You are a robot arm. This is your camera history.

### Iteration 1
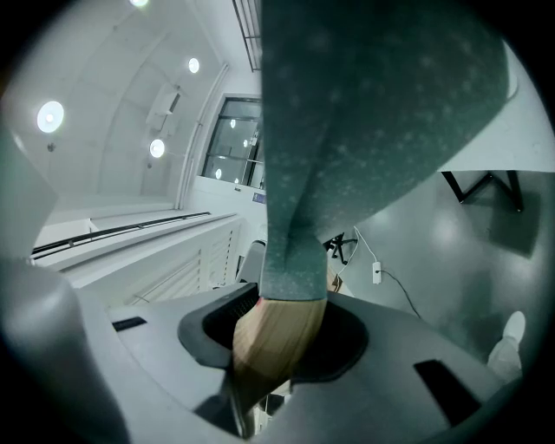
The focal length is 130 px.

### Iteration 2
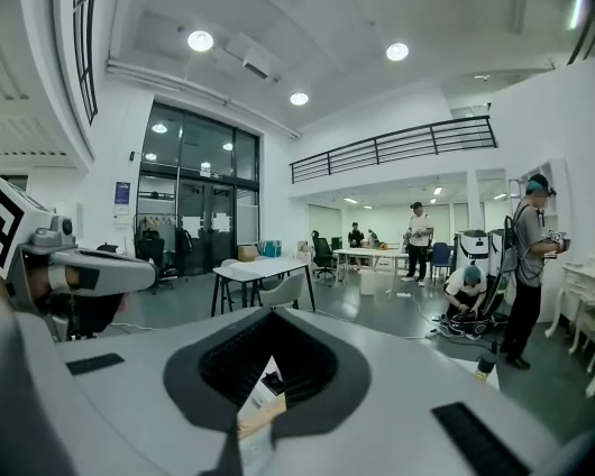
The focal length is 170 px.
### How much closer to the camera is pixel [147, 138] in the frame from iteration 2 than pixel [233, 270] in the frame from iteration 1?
1.98 m

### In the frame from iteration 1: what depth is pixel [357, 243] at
1.69 m

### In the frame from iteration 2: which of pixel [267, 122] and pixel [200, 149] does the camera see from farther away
Pixel [267, 122]

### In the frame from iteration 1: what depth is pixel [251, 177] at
4.64 m

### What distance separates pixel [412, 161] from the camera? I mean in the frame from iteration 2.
3.53 m

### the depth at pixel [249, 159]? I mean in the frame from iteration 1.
4.51 m

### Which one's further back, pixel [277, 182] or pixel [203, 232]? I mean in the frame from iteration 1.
Pixel [203, 232]

